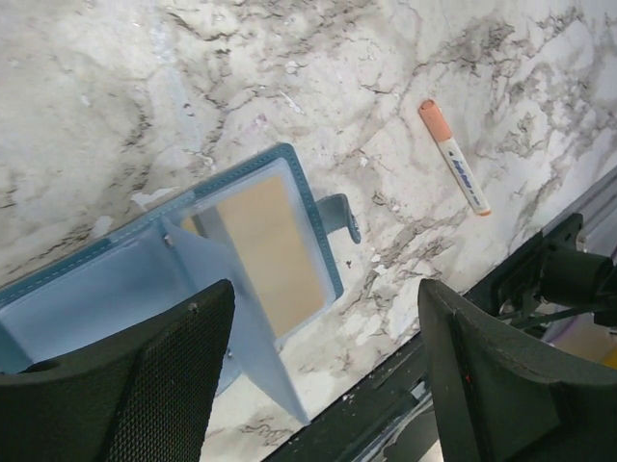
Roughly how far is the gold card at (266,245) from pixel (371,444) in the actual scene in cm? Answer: About 20.1cm
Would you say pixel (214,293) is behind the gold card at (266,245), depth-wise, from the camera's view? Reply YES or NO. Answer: NO
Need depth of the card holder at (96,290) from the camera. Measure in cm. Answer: About 17.7cm
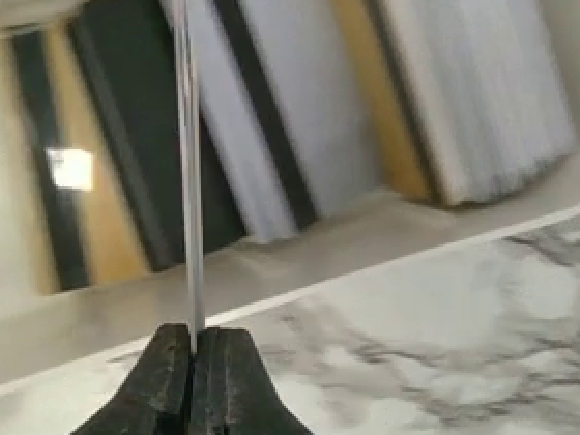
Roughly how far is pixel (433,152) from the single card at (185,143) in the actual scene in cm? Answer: About 7.6cm
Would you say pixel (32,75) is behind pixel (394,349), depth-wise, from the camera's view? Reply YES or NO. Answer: NO
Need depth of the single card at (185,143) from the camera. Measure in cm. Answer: About 27.7cm
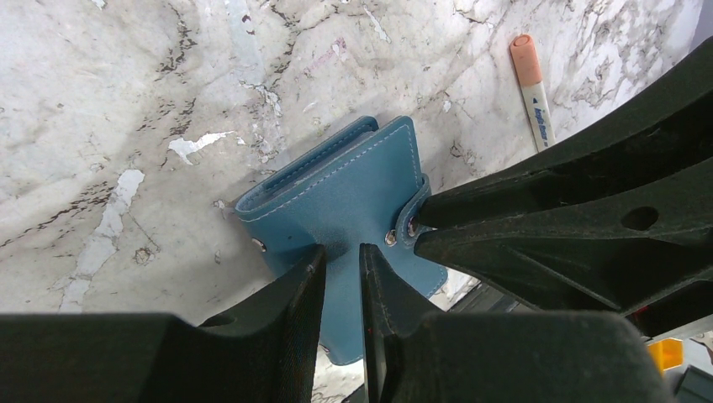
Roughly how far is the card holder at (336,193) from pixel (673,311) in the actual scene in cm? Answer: About 13.6cm
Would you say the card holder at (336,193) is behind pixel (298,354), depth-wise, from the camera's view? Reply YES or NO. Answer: YES
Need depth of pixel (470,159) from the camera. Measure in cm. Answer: About 22.4cm
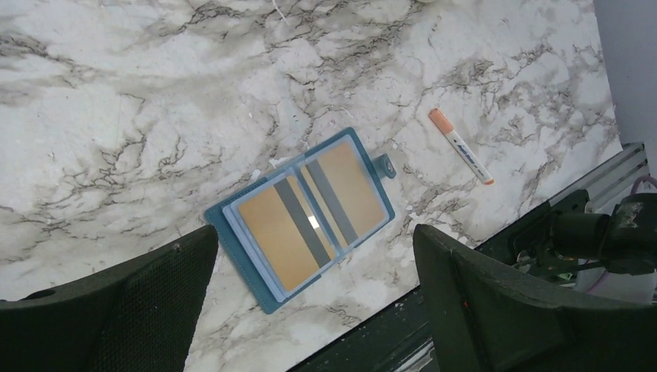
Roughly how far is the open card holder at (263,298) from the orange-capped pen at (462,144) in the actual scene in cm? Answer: About 27.4cm
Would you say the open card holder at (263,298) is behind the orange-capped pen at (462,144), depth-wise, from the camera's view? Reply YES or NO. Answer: NO
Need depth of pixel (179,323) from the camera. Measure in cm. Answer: About 11.0cm
